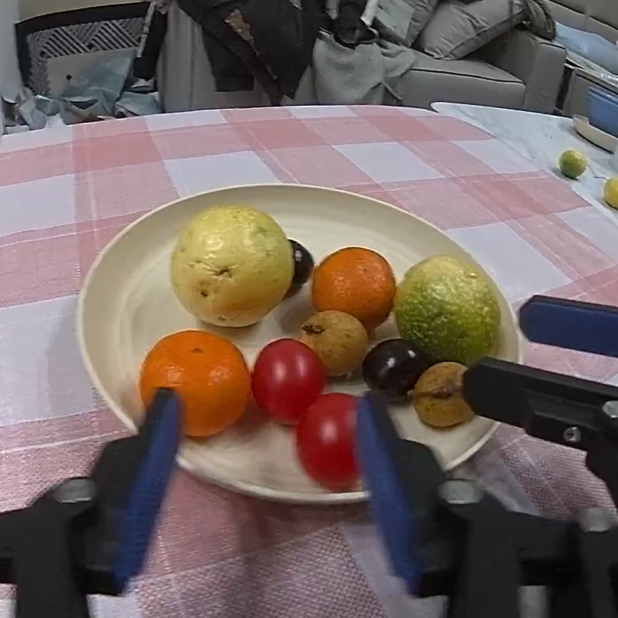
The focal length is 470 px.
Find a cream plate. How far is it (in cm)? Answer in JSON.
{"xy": [128, 274], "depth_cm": 22.5}
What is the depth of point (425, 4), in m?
1.367
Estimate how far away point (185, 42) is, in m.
1.080
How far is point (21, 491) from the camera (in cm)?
14.2
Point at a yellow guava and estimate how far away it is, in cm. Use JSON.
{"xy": [231, 266], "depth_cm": 18.3}
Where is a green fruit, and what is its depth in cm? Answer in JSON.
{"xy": [446, 308], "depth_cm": 17.6}
